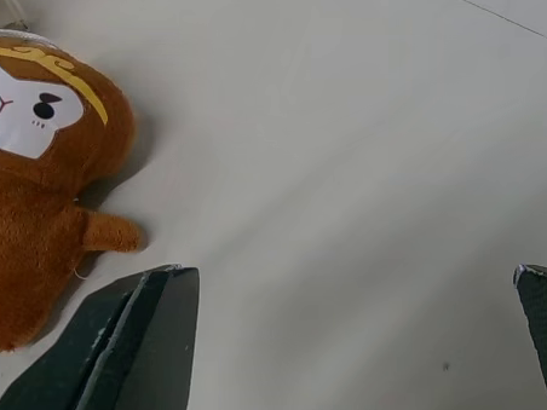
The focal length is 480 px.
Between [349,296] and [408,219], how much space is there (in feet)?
0.122

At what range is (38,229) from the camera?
0.168 metres

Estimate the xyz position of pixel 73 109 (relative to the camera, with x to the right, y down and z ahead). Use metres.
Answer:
(-0.072, -0.034, 0.177)

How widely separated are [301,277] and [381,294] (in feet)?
0.092

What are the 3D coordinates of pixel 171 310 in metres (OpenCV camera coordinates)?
(-0.017, 0.018, 0.081)

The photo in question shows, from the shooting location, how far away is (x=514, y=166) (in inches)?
6.88

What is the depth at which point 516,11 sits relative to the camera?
0.215 m

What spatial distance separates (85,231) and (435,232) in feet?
0.415

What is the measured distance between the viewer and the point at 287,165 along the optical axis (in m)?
0.190

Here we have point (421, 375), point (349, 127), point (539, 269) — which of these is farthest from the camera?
point (349, 127)

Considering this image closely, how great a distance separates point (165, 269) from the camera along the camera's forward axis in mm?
93

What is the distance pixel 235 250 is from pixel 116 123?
6.9cm

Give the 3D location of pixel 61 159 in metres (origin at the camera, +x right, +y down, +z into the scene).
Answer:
(-0.075, -0.016, 0.174)

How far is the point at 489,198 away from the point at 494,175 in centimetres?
1.1

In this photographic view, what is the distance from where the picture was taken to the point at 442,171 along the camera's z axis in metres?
0.179

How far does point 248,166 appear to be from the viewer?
193 mm

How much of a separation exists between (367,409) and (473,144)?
0.109m

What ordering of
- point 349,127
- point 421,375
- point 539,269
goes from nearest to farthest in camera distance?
point 539,269 → point 421,375 → point 349,127

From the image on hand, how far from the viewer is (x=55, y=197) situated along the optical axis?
17.4 cm

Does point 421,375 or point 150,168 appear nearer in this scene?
point 421,375

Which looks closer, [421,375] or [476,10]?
[421,375]

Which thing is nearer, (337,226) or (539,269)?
(539,269)

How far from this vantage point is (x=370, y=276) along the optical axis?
160 millimetres
